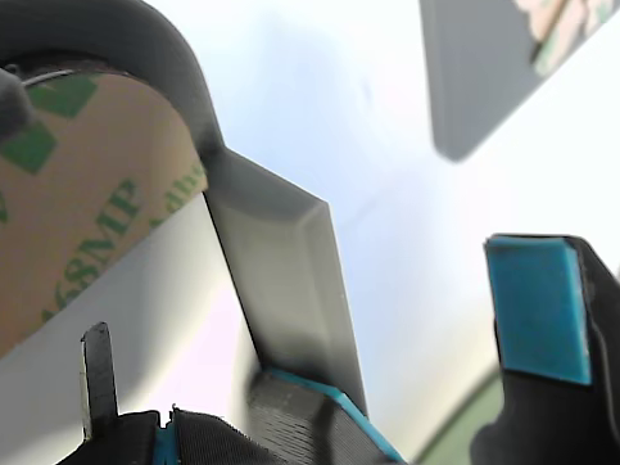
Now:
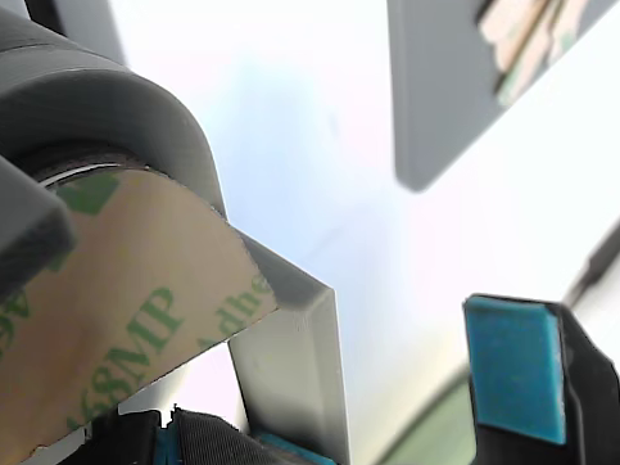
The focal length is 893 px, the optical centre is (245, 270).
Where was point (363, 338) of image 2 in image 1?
[407, 312]
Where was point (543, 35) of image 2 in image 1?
[578, 5]
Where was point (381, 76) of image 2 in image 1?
[413, 41]
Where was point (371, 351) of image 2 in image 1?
[416, 326]
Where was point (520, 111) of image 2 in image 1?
[559, 84]
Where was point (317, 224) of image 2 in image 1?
[354, 191]
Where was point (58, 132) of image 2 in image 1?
[38, 42]
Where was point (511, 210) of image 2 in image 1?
[555, 184]
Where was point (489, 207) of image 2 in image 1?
[533, 181]
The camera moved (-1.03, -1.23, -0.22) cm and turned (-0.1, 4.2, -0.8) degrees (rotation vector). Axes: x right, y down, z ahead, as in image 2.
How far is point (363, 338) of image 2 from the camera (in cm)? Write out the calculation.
Match in image 1: (407, 312)
Lens distortion: small
With the camera's turn undone = (407, 312) rotated by (0.1, -4.2, 0.8) degrees = (340, 312)
Disparity in y = 312 − 338 = -26 px
Pixels from centre = 312 − 270 = 42 px
Depth = (focal length × move down − pixels from centre × move ahead) / disparity = (893 × (-1.23) − 42 × (-0.22)) / (-26) = (-1098.39 − (-9.24)) / (-26) = -1089.15 / (-26) = 41.9 cm
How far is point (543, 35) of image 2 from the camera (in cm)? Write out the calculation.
Match in image 1: (578, 5)
Lens distortion: too large to triangulate
Depth by eye ≈ 39.4 cm
